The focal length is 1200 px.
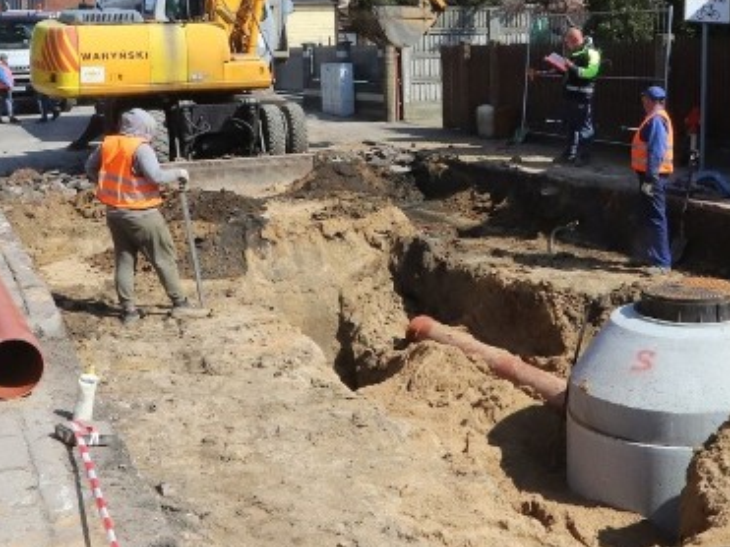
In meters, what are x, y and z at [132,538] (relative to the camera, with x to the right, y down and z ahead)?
(-0.93, 1.05, 5.00)

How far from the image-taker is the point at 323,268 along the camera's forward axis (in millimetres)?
12471

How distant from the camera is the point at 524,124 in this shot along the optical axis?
18265 millimetres

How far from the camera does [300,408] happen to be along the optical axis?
25.3ft

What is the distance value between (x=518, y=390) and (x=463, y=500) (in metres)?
2.07

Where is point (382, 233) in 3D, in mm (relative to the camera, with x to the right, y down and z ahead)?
(199, -446, 13128)

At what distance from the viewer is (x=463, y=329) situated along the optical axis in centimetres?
1072

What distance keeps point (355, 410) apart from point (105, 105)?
10051mm

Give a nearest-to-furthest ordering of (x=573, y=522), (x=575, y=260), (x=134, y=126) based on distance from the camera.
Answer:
(x=573, y=522), (x=134, y=126), (x=575, y=260)

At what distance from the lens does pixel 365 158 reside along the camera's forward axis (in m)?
16.8

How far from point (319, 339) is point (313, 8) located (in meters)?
38.0

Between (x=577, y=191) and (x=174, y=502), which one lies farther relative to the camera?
(x=577, y=191)

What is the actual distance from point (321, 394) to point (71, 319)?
8.27 feet

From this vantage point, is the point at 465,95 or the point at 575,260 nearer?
the point at 575,260

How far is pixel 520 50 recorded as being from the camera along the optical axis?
18856 mm

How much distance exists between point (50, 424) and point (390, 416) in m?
2.38

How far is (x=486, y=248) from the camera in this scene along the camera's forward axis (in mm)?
12541

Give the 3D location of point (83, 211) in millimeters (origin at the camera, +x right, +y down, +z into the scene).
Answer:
(-3261, -736, 14179)

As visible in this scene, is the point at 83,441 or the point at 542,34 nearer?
the point at 83,441

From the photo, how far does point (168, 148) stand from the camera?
1633 centimetres

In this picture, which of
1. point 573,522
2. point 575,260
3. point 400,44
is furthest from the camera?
point 400,44

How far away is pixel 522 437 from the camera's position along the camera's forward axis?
813 cm

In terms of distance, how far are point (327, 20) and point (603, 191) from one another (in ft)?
119
